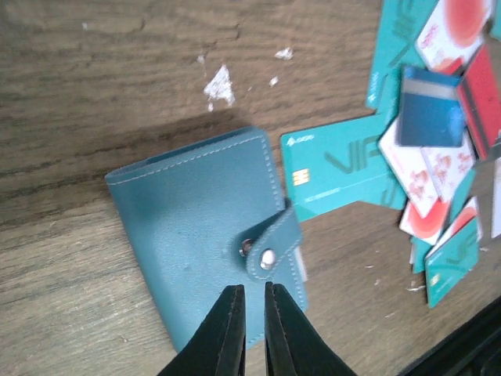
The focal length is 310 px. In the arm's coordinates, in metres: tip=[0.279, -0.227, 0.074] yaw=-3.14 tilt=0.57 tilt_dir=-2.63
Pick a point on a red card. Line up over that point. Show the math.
Red card: at (477, 89)
Spot straight below the gripper: (202, 253)
Error right in the picture ≈ 0.249 m
Error up in the picture ≈ 0.091 m
Picture right, in the arm's axes = (cos(yaw), sin(yaw)) = (cos(-3.14), sin(-3.14)) = (-1.000, -0.002)
Picture up, in the arm's axes = (-sin(yaw), cos(yaw)) = (0.002, -1.000)
Move = error right × picture right + error up × picture up = 0.249 × (-1.000, -0.002) + 0.091 × (0.002, -1.000) = (-0.249, -0.091) m
Target = tip + move = (0.279, -0.227) + (-0.249, -0.091) = (0.030, -0.318) m
Length of the move = √((-0.249)² + (-0.091)²) = 0.265 m
Lined up before moving (within 0.02 m)? 0.265 ≥ 0.02, so no
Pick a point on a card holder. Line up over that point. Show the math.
Card holder: at (209, 221)
Spot straight below the gripper: (202, 253)
Error right in the picture ≈ 0.003 m
Error up in the picture ≈ 0.015 m
Picture right, in the arm's axes = (cos(yaw), sin(yaw)) = (cos(-3.14), sin(-3.14)) = (-1.000, -0.002)
Picture up, in the arm's axes = (-sin(yaw), cos(yaw)) = (0.002, -1.000)
Move = error right × picture right + error up × picture up = 0.003 × (-1.000, -0.002) + 0.015 × (0.002, -1.000) = (-0.003, -0.015) m
Target = tip + move = (0.279, -0.227) + (-0.003, -0.015) = (0.276, -0.242) m
Length of the move = √((-0.003)² + (-0.015)²) = 0.015 m
Lined up before moving (within 0.02 m)? 0.015 < 0.02, so yes
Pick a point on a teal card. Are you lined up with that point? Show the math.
Teal card: at (455, 258)
Spot straight below the gripper: (202, 253)
Error right in the picture ≈ 0.249 m
Error up in the picture ≈ -0.060 m
Picture right, in the arm's axes = (cos(yaw), sin(yaw)) = (cos(-3.14), sin(-3.14)) = (-1.000, -0.002)
Picture up, in the arm's axes = (-sin(yaw), cos(yaw)) = (0.002, -1.000)
Move = error right × picture right + error up × picture up = 0.249 × (-1.000, -0.002) + (-0.060) × (0.002, -1.000) = (-0.249, 0.060) m
Target = tip + move = (0.279, -0.227) + (-0.249, 0.060) = (0.030, -0.167) m
Length of the move = √((-0.249)² + 0.060²) = 0.256 m
Lined up (within 0.02 m)? 0.256 ≥ 0.02, so no
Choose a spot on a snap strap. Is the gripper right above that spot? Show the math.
Snap strap: at (282, 236)
Spot straight below the gripper: (202, 253)
Error right in the picture ≈ 0.041 m
Error up in the picture ≈ 0.002 m
Picture right, in the arm's axes = (cos(yaw), sin(yaw)) = (cos(-3.14), sin(-3.14)) = (-1.000, -0.002)
Picture up, in the arm's axes = (-sin(yaw), cos(yaw)) = (0.002, -1.000)
Move = error right × picture right + error up × picture up = 0.041 × (-1.000, -0.002) + 0.002 × (0.002, -1.000) = (-0.041, -0.002) m
Target = tip + move = (0.279, -0.227) + (-0.041, -0.002) = (0.238, -0.229) m
Length of the move = √((-0.041)² + (-0.002)²) = 0.041 m
Lined up (within 0.02 m)? 0.041 ≥ 0.02, so no
